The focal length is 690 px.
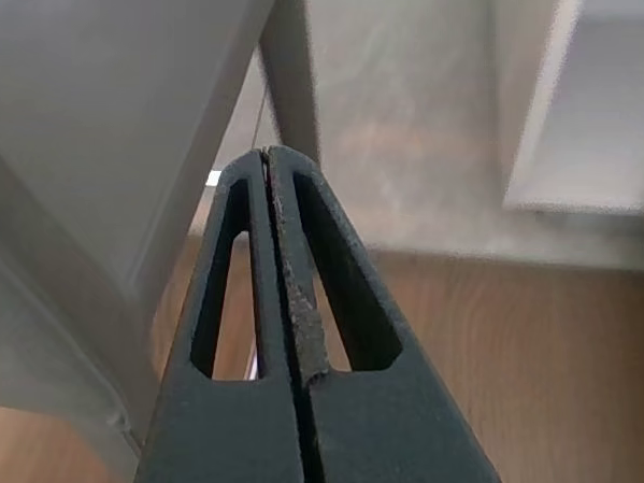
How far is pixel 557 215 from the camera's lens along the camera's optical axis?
3.344 feet

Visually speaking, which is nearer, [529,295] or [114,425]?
[114,425]

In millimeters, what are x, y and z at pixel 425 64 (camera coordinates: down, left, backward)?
(-304, -173, -1206)

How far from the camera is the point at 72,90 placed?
0.399 m

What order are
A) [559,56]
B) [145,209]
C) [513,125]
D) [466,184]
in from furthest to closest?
[466,184], [513,125], [559,56], [145,209]

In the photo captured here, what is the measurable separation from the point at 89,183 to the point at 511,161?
616 millimetres

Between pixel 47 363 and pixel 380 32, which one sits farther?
pixel 380 32

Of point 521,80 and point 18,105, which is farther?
point 521,80

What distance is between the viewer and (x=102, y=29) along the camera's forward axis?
426mm

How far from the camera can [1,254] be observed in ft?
0.703

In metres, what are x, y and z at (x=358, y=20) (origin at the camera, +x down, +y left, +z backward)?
(-0.407, -0.066, -1.281)

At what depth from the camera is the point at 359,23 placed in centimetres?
127.6

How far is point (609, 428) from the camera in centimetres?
86.7

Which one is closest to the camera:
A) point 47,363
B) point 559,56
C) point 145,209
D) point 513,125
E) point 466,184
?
point 47,363

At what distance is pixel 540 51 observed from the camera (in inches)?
28.28

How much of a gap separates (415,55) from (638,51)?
34.4cm

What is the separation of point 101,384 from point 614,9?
1.001 metres

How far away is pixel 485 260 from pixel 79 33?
2.279ft

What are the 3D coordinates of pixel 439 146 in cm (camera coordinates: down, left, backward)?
(-14.7, -17.7, -110.6)

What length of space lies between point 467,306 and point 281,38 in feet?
1.551

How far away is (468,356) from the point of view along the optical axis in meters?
0.916

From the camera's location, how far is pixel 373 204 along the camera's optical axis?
105.2cm

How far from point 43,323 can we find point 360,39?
1094 mm
